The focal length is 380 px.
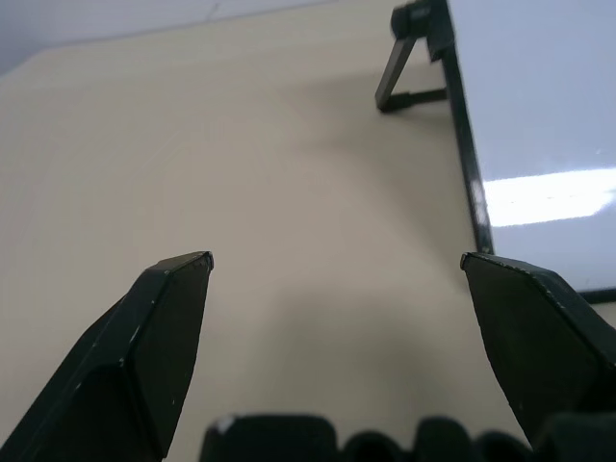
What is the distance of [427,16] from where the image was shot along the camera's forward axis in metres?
0.16

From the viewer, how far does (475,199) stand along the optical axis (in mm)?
150

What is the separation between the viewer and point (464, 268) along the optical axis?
0.359 feet

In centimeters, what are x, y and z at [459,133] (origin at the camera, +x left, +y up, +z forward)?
(-6.3, 4.1, 15.6)

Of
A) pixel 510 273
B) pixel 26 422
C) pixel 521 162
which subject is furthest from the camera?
pixel 521 162

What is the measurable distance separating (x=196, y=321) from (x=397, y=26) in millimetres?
159

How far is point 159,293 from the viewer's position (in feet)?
0.23

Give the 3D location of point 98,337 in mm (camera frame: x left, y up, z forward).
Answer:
(35, -17, 63)

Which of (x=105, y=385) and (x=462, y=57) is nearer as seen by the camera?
(x=105, y=385)

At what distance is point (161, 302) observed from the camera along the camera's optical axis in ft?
0.23

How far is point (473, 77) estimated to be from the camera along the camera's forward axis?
15.7 cm

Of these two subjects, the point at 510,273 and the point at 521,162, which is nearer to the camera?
the point at 510,273

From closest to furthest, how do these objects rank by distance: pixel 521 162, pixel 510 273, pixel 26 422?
pixel 26 422
pixel 510 273
pixel 521 162

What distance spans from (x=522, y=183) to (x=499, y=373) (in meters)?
0.09

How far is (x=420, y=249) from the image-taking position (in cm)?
16.8

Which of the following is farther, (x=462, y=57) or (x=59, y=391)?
(x=462, y=57)

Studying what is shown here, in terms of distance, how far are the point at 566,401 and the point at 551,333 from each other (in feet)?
0.04

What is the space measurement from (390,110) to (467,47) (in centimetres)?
9.2

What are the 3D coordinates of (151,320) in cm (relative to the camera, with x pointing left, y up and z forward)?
(2.7, -1.5, 6.5)

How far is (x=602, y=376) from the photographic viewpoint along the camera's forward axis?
5.8 cm

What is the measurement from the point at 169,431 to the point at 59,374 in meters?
0.02

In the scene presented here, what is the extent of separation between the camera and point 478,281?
9.7cm
